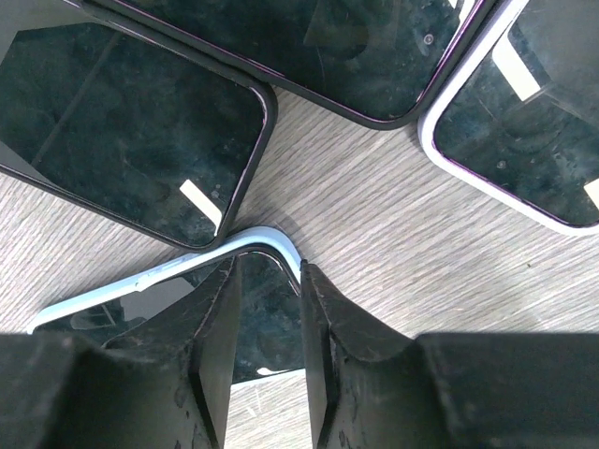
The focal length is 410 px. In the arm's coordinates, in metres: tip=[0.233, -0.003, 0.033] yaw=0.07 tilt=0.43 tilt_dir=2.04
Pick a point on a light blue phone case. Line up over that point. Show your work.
Light blue phone case: at (252, 236)
Going straight down, the gripper lands at: (275, 251)
Gap right in the picture ≈ -0.010 m
Gap up in the picture ≈ 0.005 m
Picture right, in the arm's axes = (cos(yaw), sin(yaw)) = (cos(0.07), sin(0.07)) = (0.998, 0.070)
Picture up, in the arm's axes = (-sin(yaw), cos(yaw)) = (-0.070, 0.998)
Move = gap right · picture right + gap up · picture up = -0.010 · (0.998, 0.070) + 0.005 · (-0.070, 0.998) = (-0.010, 0.004) m
New position = tip + move = (0.233, -0.003) + (-0.010, 0.004) = (0.223, 0.001) m
Distance to move = √((-0.010)² + 0.004²) = 0.011 m
Lined up to begin with (within 0.02 m)? 0.011 < 0.02, so yes
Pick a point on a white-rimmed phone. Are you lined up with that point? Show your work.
White-rimmed phone: at (551, 122)
Going straight down, the gripper lands at: (275, 251)
Gap right in the picture ≈ 0.086 m
Gap up in the picture ≈ 0.056 m
Picture right, in the arm's axes = (cos(yaw), sin(yaw)) = (cos(0.07), sin(0.07)) = (0.998, 0.070)
Picture up, in the arm's axes = (-sin(yaw), cos(yaw)) = (-0.070, 0.998)
Move = gap right · picture right + gap up · picture up = 0.086 · (0.998, 0.070) + 0.056 · (-0.070, 0.998) = (0.082, 0.062) m
New position = tip + move = (0.233, -0.003) + (0.082, 0.062) = (0.315, 0.059) m
Distance to move = √(0.082² + 0.062²) = 0.103 m
Lined up (within 0.02 m)? 0.103 ≥ 0.02, so no
